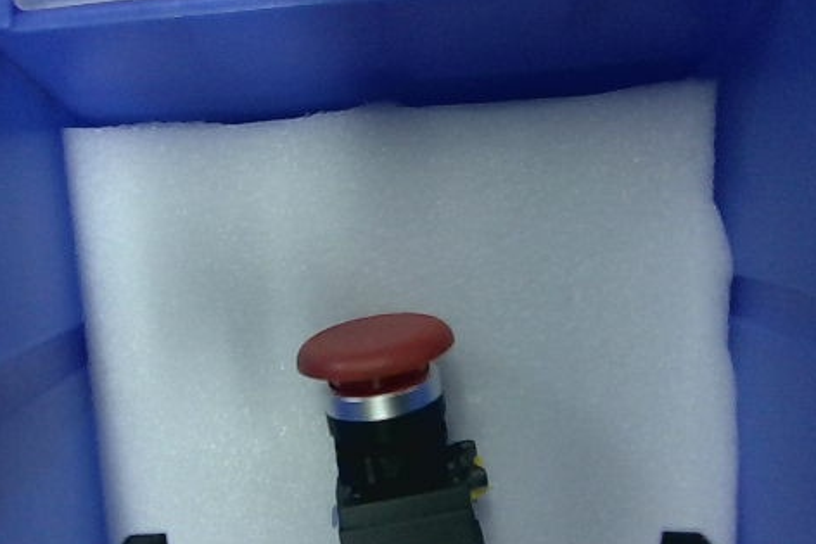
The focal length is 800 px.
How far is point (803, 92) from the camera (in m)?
0.169
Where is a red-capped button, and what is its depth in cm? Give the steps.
Pixel: (372, 354)
Endpoints: (298, 369), (453, 340)
Apparent size = sqrt((453 - 298)**2 + (369 - 340)**2) = 158 px
Actual size ~ 3.7 cm
Depth = focal length * actual size / apparent size = 800 * 3.7 / 158 = 18.7 cm
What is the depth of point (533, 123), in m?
0.208
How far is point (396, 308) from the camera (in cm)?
21.4
